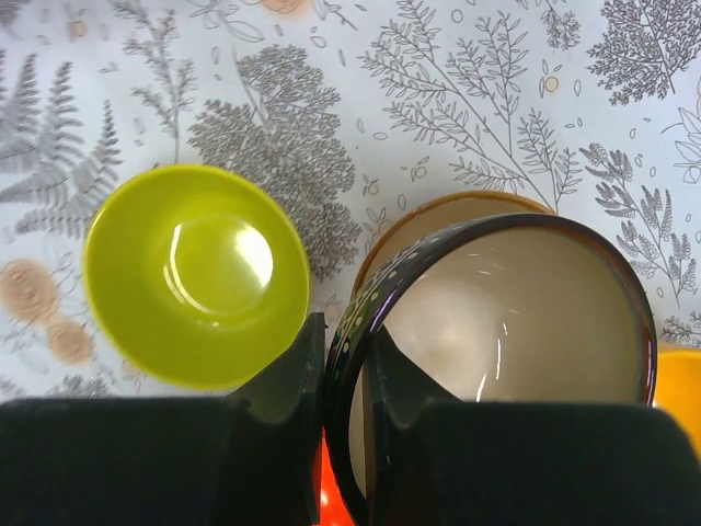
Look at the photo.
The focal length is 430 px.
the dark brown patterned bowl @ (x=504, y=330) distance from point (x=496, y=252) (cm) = 3.7
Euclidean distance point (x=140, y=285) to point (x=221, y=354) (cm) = 5.9
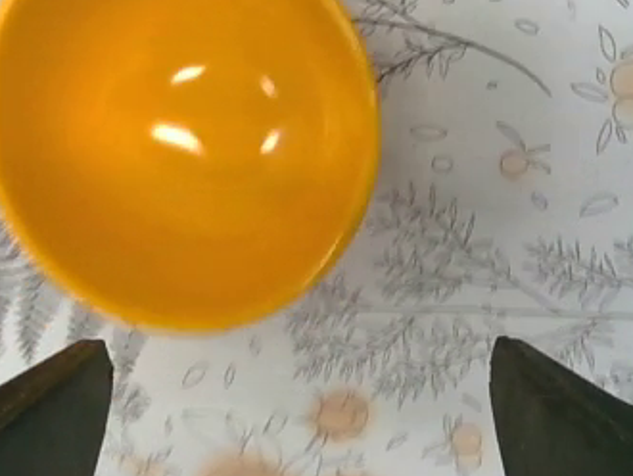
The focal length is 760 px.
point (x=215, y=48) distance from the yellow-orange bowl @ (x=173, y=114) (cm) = 2.8
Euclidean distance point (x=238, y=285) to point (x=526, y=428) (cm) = 10.7
